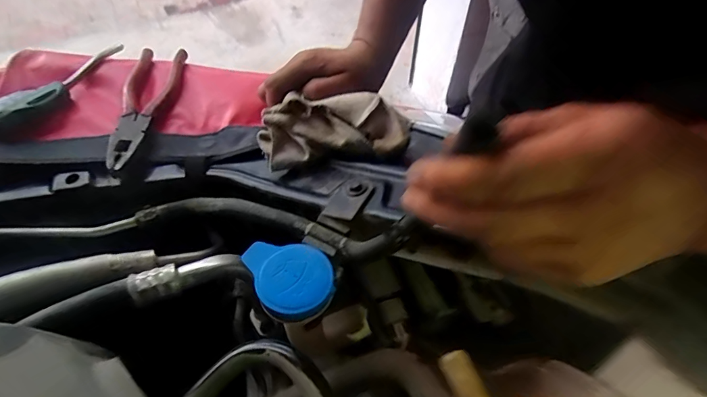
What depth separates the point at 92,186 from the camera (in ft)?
1.194

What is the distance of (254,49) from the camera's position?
217.8cm

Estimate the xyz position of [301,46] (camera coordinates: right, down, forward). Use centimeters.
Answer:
(-29.4, -85.4, 229.7)

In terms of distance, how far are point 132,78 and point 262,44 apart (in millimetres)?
1948

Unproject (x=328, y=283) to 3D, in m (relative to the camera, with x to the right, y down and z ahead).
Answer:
(-0.016, 0.054, 0.260)

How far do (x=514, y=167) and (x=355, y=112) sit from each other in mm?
206

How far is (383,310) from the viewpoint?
1.050 ft

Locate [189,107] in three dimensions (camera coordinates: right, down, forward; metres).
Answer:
(-0.172, -0.095, 0.429)

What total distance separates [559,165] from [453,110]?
1460 mm

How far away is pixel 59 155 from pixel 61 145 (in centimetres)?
1.9

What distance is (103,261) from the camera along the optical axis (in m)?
0.323

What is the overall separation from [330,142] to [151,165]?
0.169 m

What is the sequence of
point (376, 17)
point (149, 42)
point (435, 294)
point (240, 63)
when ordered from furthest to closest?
point (149, 42) > point (240, 63) > point (376, 17) > point (435, 294)

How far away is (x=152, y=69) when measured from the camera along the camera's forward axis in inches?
18.28

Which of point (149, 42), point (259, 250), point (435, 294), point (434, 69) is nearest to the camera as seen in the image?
point (259, 250)

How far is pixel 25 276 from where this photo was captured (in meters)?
0.304

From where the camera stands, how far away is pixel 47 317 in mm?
285

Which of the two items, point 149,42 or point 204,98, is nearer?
point 204,98

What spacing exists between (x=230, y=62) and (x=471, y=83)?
135.9 cm

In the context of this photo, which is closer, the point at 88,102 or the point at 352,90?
the point at 352,90

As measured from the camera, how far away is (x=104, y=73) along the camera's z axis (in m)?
0.451

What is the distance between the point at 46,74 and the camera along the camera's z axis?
1.482 ft

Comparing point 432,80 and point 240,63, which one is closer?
point 432,80
